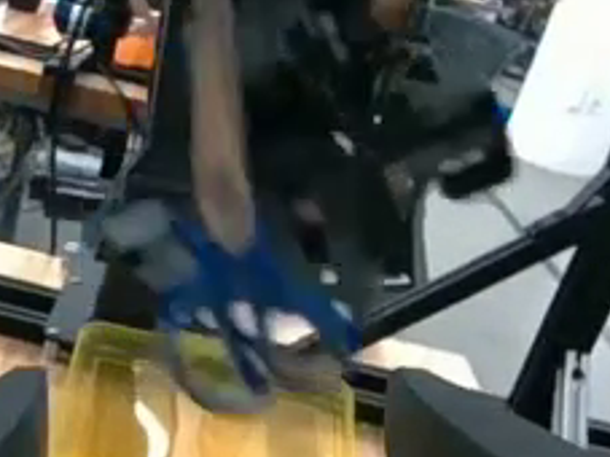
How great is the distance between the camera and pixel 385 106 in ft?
1.26

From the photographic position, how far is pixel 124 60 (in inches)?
70.86

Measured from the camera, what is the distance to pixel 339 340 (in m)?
0.40

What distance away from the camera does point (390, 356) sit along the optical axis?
0.92 metres

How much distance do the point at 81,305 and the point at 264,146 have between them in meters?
0.43

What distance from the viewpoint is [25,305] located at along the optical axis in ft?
2.54

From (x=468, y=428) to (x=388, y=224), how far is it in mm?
305

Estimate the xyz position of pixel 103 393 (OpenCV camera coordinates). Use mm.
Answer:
(-156, 128, 653)

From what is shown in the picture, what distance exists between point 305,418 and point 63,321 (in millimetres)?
225

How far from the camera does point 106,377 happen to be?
664 millimetres

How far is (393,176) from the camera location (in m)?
0.39

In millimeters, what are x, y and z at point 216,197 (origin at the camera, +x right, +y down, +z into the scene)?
(-41, -14, 385)

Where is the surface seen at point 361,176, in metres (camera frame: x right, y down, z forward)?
(0.022, -0.022, 0.385)

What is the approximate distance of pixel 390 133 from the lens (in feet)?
1.25

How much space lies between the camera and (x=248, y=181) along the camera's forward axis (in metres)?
0.38
